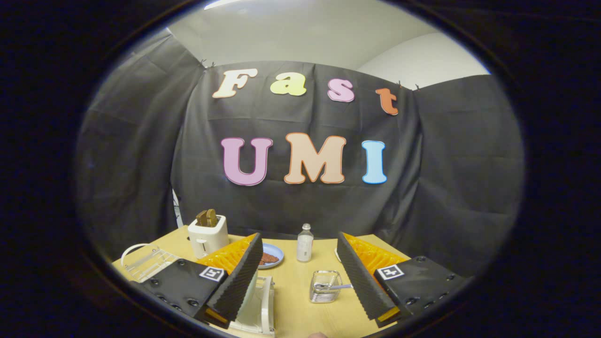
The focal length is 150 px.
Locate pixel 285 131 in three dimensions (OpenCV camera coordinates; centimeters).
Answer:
(-10.2, -29.0, 86.8)

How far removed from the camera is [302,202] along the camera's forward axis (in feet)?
2.845

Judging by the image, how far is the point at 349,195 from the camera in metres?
0.888

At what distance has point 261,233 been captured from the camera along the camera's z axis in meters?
0.848

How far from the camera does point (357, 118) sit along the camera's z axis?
0.924 metres

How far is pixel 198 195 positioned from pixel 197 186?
6.5cm

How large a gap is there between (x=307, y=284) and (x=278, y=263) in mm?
157

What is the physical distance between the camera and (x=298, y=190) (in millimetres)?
867

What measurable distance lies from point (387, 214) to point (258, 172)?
880 millimetres

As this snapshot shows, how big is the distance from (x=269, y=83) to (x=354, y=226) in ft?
4.002

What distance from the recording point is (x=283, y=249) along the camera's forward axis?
2.135 feet

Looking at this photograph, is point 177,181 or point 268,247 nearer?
point 268,247

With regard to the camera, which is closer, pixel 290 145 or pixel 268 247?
pixel 268 247

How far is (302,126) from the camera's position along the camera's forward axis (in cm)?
87.9

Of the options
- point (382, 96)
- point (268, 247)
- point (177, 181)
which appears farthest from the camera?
point (382, 96)

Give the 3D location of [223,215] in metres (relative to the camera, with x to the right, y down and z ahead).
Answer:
(-0.485, 0.284, 0.822)

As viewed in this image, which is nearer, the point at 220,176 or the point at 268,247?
the point at 268,247

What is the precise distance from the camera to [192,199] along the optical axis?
794 mm

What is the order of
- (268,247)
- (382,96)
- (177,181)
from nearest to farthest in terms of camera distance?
(268,247) → (177,181) → (382,96)

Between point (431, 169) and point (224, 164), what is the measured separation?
140.2cm

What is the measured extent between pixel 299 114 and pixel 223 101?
543 mm

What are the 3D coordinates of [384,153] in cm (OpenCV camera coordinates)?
(55.0, -16.2, 92.6)

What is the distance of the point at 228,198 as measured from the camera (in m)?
0.826
